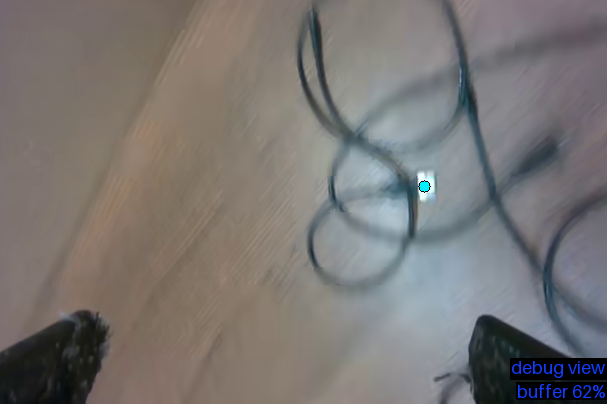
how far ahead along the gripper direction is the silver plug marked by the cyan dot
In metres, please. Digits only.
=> 0.220
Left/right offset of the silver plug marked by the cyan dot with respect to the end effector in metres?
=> right 0.111
